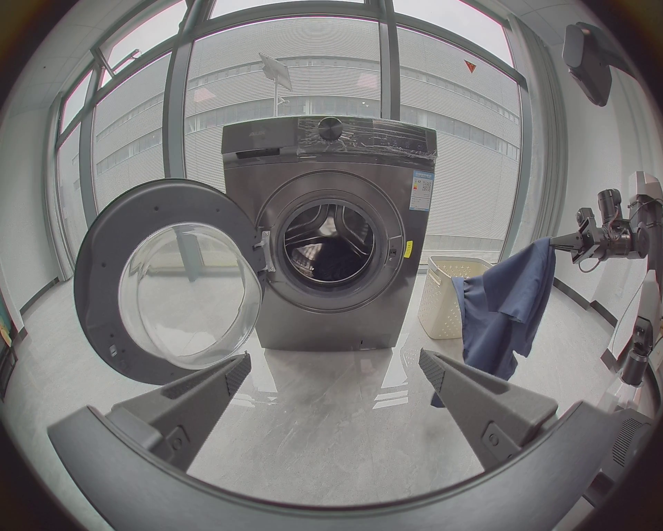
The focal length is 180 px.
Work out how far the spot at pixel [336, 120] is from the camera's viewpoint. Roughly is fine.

That's 14 inches.

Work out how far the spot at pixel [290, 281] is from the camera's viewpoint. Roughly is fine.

That's 22 inches.

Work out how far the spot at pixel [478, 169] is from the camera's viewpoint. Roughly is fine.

That's 44 inches.

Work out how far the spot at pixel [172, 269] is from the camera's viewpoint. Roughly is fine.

That's 10 inches.

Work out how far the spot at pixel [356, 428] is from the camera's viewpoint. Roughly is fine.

That's 17 inches.

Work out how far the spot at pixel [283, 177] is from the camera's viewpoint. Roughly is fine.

That's 17 inches.

